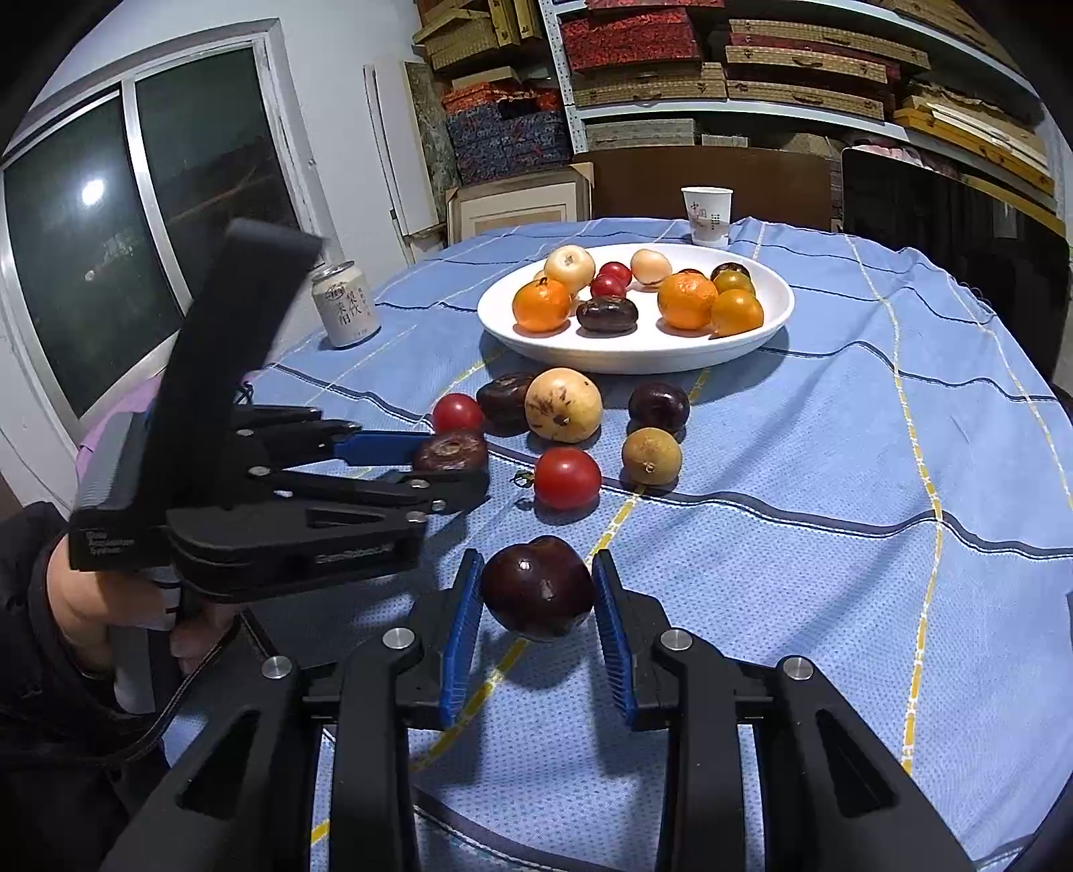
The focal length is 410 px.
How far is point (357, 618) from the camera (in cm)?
16.3
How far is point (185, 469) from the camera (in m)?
0.081
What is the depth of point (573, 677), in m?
0.131
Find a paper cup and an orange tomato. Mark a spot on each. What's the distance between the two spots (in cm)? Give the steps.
Paper cup: at (705, 204), depth ≈ 44.6 cm
Orange tomato: at (542, 304), depth ≈ 29.8 cm
Gap across the image ≈ 31.5 cm
Depth gap = 44.6 − 29.8 = 14.8 cm
Straight-line distance = √(gap across the image² + depth gap²) = √(31.5² + 14.8²) = 34.8 cm
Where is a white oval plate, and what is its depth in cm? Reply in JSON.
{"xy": [650, 349], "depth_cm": 21.5}
